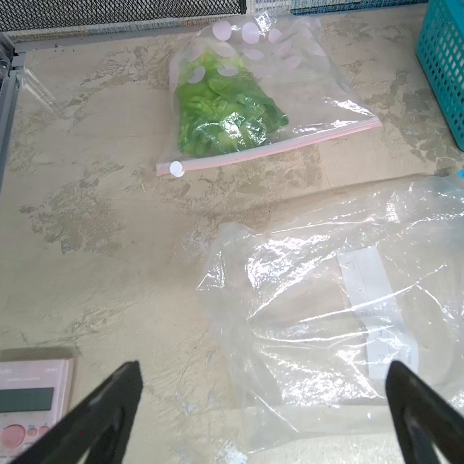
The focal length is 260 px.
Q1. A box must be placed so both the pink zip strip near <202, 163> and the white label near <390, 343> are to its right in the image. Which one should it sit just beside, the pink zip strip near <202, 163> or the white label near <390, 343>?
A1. The pink zip strip

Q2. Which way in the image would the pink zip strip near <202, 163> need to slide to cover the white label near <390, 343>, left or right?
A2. Right

